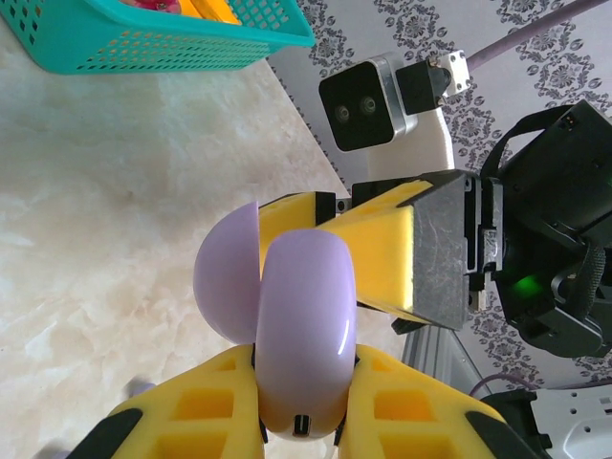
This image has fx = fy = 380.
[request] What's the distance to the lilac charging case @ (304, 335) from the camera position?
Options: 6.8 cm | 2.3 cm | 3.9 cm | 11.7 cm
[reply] 6.8 cm
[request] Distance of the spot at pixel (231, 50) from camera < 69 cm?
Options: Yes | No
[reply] Yes
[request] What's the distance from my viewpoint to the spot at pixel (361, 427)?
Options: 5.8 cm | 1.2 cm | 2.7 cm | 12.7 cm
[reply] 5.8 cm
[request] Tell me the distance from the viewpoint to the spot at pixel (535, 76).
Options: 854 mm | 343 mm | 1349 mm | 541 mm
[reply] 541 mm
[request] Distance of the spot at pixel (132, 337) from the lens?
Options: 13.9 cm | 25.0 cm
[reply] 25.0 cm
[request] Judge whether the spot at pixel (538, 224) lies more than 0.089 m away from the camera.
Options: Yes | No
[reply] Yes
